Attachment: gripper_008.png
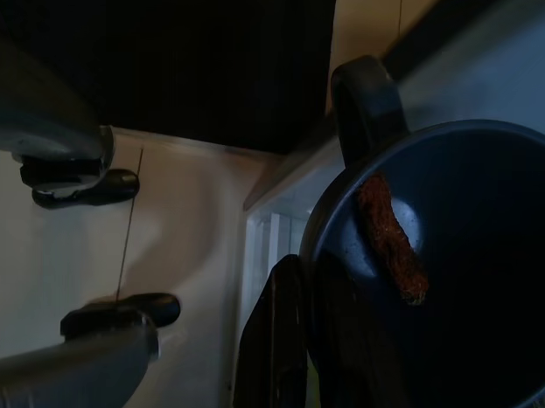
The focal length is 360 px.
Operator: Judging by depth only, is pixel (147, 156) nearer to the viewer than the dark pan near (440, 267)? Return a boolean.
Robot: False
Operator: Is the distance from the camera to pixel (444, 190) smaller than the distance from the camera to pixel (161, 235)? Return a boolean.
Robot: True
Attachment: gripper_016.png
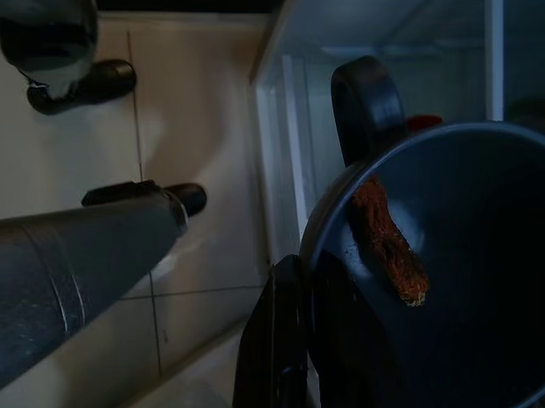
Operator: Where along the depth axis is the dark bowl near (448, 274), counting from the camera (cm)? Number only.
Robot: 13.8
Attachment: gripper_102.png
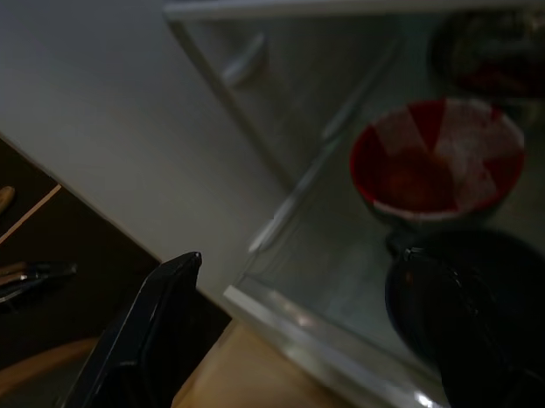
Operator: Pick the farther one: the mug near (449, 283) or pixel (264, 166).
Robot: pixel (264, 166)
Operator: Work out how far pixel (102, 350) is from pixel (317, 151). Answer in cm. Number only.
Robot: 35.1
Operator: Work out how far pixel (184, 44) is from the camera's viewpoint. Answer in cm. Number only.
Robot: 24.7
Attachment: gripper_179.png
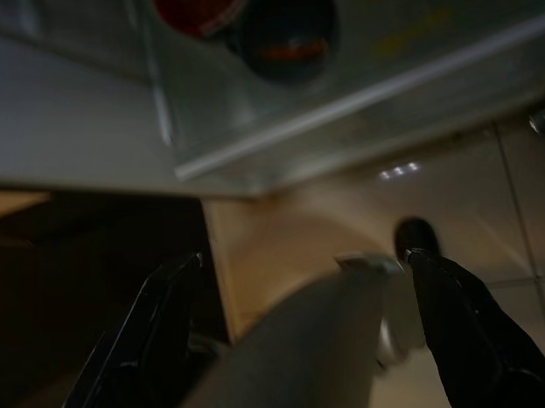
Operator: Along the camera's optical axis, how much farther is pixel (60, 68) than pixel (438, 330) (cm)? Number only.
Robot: 20.0
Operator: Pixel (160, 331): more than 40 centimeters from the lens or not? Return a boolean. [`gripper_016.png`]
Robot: True
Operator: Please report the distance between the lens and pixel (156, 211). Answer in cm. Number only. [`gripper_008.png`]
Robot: 69.9
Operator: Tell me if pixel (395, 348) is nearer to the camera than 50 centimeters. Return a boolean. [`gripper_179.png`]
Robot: True
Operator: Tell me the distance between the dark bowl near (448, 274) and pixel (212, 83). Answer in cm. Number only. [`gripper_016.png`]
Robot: 61.0
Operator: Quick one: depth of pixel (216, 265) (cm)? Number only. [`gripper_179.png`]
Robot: 73.0
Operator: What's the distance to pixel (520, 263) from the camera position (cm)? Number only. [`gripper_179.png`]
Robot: 52.4
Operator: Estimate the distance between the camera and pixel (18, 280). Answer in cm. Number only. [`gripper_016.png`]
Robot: 14.6
